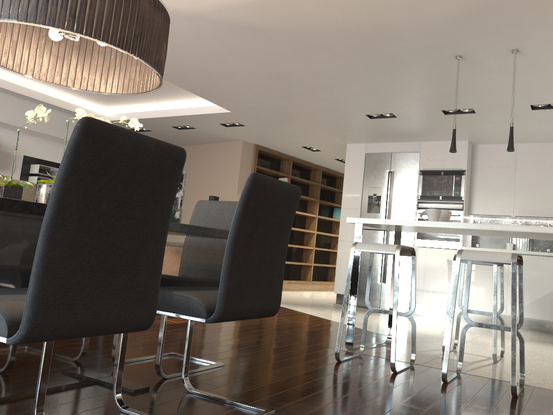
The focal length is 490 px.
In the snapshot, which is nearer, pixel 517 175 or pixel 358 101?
pixel 358 101

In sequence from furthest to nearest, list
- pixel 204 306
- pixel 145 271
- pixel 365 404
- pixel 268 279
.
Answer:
pixel 365 404, pixel 268 279, pixel 204 306, pixel 145 271

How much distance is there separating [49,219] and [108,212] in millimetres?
151

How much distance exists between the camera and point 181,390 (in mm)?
2349

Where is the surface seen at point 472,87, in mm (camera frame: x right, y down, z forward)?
(1966, -1202, 4747)

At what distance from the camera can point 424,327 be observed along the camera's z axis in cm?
538

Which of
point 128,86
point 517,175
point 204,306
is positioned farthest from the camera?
point 517,175

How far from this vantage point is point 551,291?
19.2ft

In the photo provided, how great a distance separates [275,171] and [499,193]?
3907 mm

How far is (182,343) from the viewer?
11.4 feet

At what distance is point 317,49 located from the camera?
435 centimetres

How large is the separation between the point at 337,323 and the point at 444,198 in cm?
270

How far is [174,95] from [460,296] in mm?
4678

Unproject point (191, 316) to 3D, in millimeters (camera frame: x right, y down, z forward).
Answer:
(-314, 404, 1874)

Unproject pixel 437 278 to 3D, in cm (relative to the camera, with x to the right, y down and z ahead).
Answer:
(223, 99, 666)

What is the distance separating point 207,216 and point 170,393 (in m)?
1.12

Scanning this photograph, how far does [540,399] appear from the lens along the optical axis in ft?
8.58

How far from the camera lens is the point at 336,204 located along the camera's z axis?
10.3 m

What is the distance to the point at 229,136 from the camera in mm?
8124

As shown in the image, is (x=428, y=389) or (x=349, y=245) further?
(x=349, y=245)

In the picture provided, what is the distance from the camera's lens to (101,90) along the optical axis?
2.64 metres

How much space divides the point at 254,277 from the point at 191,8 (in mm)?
2740

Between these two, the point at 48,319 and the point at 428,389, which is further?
the point at 428,389
